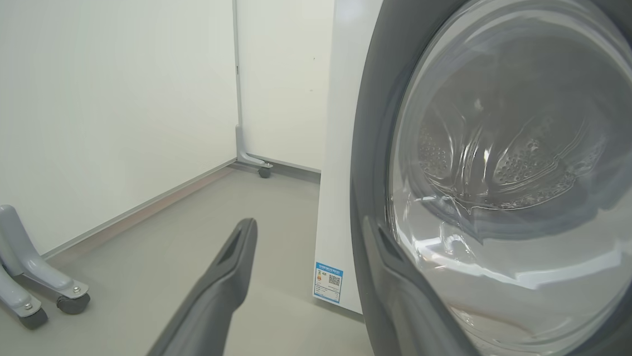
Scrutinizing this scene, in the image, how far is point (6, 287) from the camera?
0.502m

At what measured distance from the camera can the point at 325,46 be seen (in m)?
0.967

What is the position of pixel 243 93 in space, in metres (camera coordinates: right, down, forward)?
(-0.301, -0.350, 1.148)

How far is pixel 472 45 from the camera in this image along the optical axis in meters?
0.335

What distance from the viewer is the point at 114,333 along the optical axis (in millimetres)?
512

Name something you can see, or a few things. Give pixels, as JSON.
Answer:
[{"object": "blue label", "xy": [329, 282]}]

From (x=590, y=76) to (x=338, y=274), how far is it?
0.479 meters

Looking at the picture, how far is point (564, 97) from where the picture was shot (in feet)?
1.126

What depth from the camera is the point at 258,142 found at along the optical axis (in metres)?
1.209

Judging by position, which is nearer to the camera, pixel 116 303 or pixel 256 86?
pixel 116 303

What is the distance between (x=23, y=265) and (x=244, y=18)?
3.300ft

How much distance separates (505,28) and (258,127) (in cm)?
97.9

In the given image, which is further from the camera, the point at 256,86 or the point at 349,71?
the point at 256,86

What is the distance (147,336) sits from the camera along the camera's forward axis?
0.513 metres

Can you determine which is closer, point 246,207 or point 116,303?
point 116,303

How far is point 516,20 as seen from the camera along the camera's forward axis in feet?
1.013

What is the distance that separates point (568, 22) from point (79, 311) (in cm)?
93.5

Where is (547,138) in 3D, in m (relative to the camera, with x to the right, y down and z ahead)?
(0.309, -0.053, 0.373)
